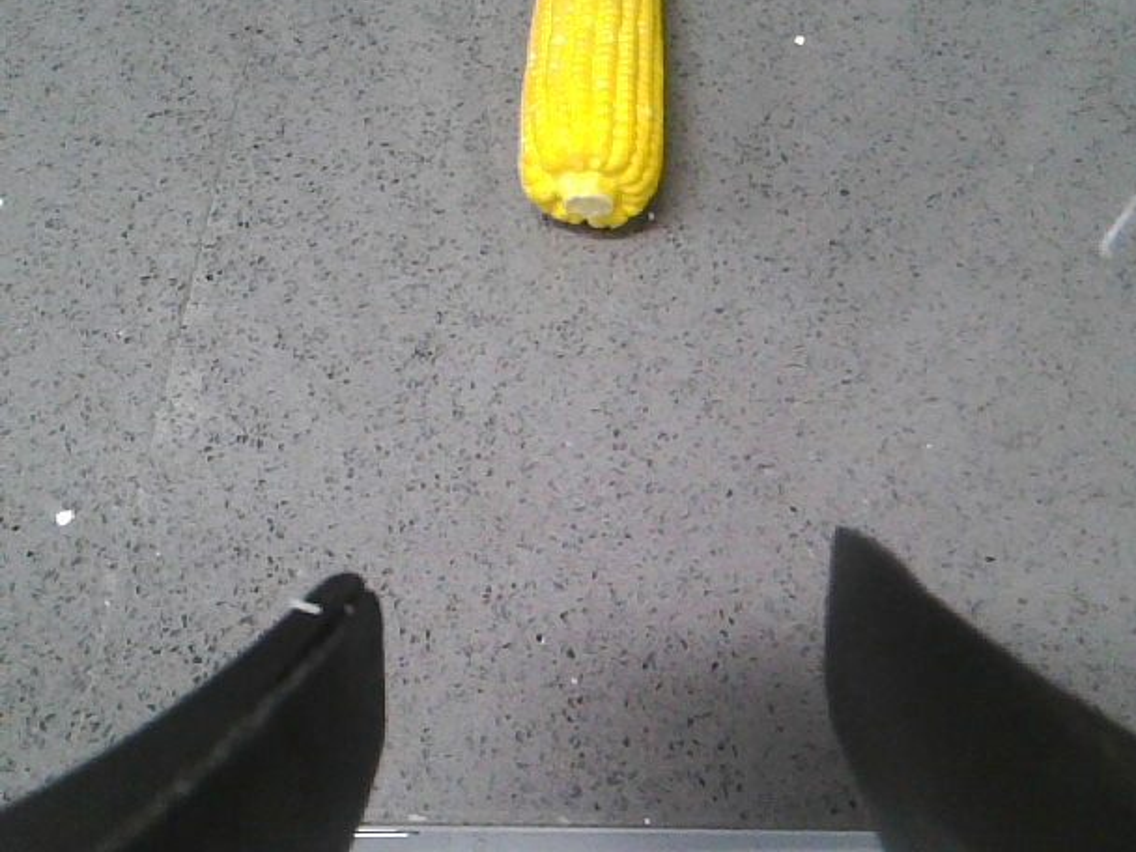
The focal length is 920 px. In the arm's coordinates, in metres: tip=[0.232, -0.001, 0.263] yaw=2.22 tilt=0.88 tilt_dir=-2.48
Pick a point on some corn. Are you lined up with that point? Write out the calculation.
Corn: at (591, 146)
Where the gripper would land if lowered vertically: (620, 786)
Error right in the picture ≈ -0.005 m
Error up in the picture ≈ 0.191 m
Picture right, in the arm's axes = (cos(yaw), sin(yaw)) = (cos(2.22), sin(2.22)) = (-0.605, 0.797)
Picture up, in the arm's axes = (-sin(yaw), cos(yaw)) = (-0.797, -0.605)
Move = error right × picture right + error up × picture up = -0.005 × (-0.605, 0.797) + 0.191 × (-0.797, -0.605) = (-0.149, -0.120) m
Target = tip + move = (0.232, -0.001) + (-0.149, -0.120) = (0.083, -0.121) m
Length of the move = √((-0.149)² + (-0.120)²) = 0.191 m
Lined up (within 0.02 m)? 0.191 ≥ 0.02, so no
